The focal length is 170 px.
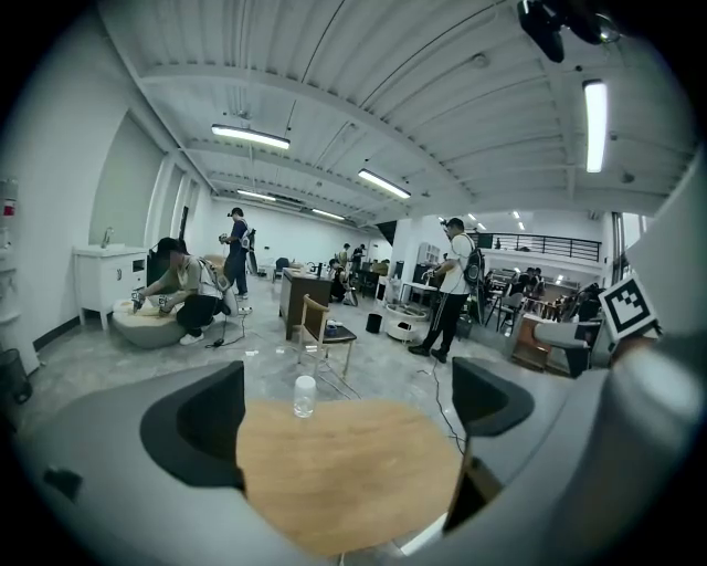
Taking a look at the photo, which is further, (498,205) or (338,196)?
(338,196)

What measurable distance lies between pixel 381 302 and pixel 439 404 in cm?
334.7

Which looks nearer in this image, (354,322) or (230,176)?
(354,322)

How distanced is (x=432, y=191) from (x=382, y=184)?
48.76 inches

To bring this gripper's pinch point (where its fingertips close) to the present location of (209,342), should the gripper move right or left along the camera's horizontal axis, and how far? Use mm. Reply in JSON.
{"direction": "left", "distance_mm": 1459}

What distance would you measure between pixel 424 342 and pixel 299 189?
4950 millimetres

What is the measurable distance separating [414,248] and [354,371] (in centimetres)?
370.6

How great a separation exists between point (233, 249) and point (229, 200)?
3.42 metres

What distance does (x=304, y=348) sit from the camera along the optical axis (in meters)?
1.73

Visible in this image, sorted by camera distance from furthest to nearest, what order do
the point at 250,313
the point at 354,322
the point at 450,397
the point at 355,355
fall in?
the point at 354,322 → the point at 250,313 → the point at 355,355 → the point at 450,397

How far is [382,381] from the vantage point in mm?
1391

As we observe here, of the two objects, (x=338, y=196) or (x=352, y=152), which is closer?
(x=352, y=152)

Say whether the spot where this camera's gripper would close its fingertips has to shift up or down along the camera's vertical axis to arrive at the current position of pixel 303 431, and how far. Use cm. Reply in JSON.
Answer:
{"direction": "down", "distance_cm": 43.8}

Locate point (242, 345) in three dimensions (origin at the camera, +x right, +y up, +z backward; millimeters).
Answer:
(-1136, -674, -1480)

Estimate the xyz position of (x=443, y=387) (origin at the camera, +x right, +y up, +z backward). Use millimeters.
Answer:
(900, -1058, -1359)

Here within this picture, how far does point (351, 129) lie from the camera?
1.89 metres

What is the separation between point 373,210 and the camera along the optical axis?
5124 millimetres

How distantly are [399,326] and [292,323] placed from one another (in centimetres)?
156.6

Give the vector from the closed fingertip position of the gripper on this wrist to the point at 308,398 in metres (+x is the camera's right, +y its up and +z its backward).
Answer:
(-0.149, -0.329, -0.355)

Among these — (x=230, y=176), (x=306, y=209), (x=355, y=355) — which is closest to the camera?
(x=355, y=355)

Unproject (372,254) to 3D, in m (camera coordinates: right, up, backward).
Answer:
(0.752, 0.945, -6.038)

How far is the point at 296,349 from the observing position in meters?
1.67

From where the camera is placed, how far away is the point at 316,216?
5123mm

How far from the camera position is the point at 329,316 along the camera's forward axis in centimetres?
291.6

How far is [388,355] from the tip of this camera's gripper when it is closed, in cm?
203.6

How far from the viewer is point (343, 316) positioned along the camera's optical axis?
10.111 feet

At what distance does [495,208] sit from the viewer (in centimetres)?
249.1
